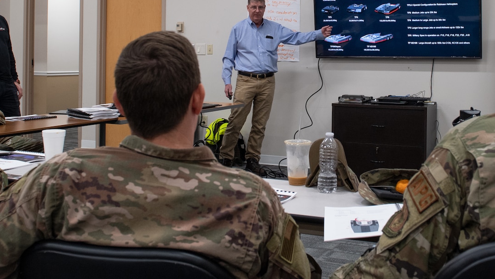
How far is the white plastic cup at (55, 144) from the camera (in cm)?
232.0
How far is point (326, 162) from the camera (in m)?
1.967
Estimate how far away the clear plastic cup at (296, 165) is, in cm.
208.4
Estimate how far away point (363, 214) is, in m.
1.577
